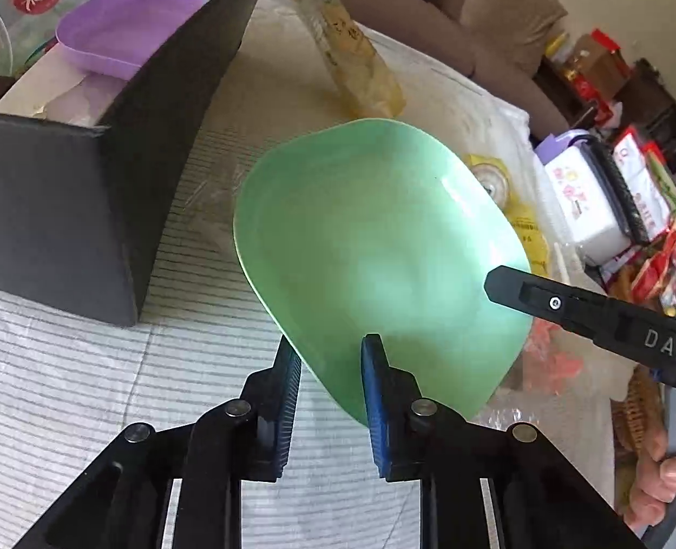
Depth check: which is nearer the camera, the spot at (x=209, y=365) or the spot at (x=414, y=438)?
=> The spot at (x=414, y=438).
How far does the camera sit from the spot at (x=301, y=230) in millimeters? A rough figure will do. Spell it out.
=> One hundred thirty-six millimetres.
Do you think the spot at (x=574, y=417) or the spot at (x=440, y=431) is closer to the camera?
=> The spot at (x=440, y=431).
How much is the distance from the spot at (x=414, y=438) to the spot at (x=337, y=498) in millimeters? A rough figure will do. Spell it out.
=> Ninety-six millimetres.
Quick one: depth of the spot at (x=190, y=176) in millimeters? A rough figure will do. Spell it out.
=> One hundred seventy-five millimetres.
